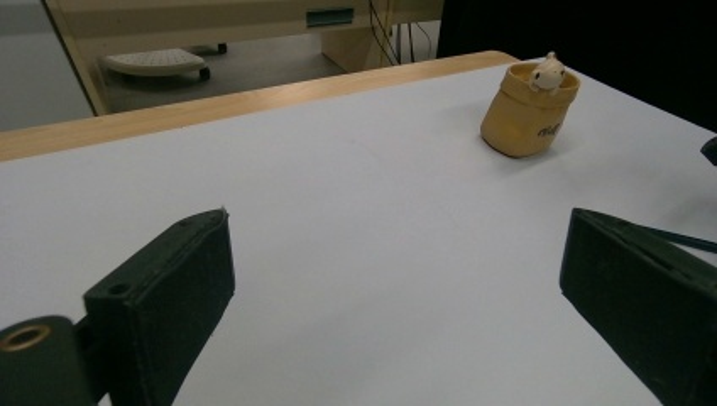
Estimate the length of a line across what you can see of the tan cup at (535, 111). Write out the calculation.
Real span ~ 7.2 cm
Edges: (497, 94), (561, 124)
Apparent span = sqrt((561 - 497)**2 + (124 - 94)**2) = 71 px
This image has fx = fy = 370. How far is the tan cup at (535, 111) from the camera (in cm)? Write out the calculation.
Distance from the camera = focal length * real span / apparent span = 370 * 7.2 / 71 = 37.5 cm
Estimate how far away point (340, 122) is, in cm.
41.7
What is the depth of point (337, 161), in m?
0.36
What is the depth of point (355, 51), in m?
1.86
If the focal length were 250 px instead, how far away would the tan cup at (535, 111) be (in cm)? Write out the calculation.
Distance from the camera = focal length * real span / apparent span = 250 * 7.2 / 71 = 25.4 cm
